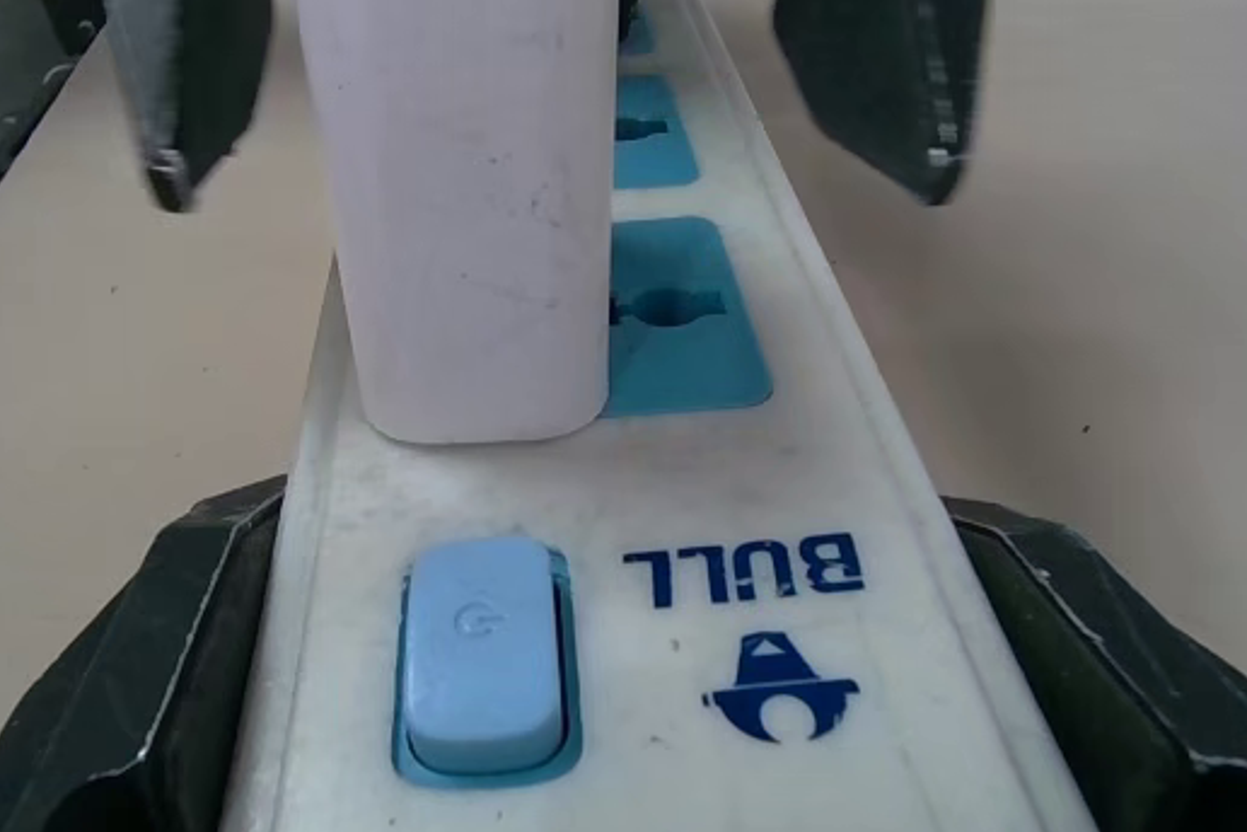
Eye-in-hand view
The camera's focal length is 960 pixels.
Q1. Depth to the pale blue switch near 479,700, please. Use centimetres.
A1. Its depth is about 6.6 centimetres.

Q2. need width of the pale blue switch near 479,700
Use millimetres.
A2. About 11 millimetres, judging by the image.

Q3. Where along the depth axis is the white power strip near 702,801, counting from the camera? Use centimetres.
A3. Somewhere near 6.3 centimetres.

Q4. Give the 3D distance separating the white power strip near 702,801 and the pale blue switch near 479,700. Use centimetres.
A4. The distance is about 1.6 centimetres.

